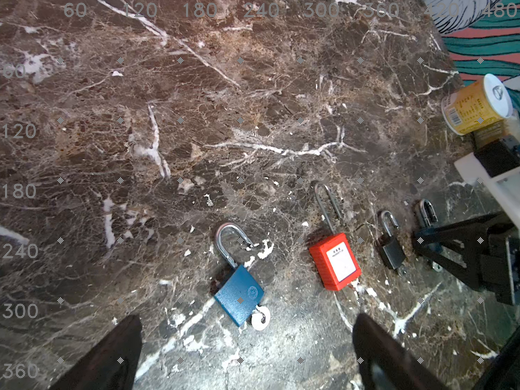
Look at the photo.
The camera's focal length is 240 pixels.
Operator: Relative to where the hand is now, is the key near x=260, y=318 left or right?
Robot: right
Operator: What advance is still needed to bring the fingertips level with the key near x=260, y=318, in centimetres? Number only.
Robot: 8.3
